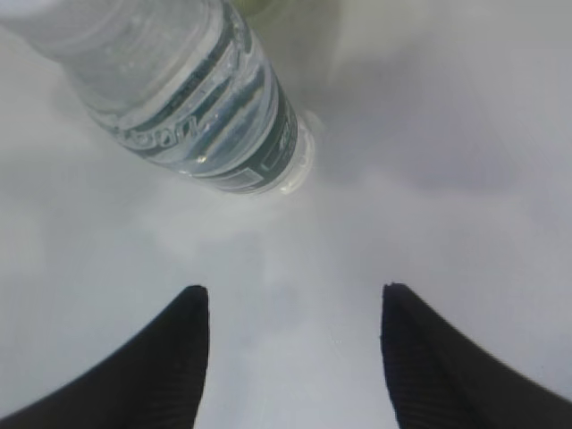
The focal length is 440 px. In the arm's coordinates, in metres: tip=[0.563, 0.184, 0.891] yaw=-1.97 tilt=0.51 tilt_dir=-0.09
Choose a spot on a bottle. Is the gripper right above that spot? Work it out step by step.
Bottle: pixel (173, 75)
Spot straight below the gripper: (329, 283)
Error right in the picture ≈ -0.031 m
Error up in the picture ≈ 0.064 m
Picture right, in the arm's axes = (cos(yaw), sin(yaw)) = (cos(-1.97), sin(-1.97)) = (-0.389, -0.921)
Picture up, in the arm's axes = (-sin(yaw), cos(yaw)) = (0.921, -0.389)
Move = error right * picture right + error up * picture up = -0.031 * (-0.389, -0.921) + 0.064 * (0.921, -0.389) = (0.071, 0.004) m
New position = tip + move = (0.563, 0.184) + (0.071, 0.004) = (0.634, 0.188) m
Distance to move = sqrt(0.071^2 + 0.004^2) = 0.071 m
Lined up (within 0.02 m)? 0.071 >= 0.02, so no
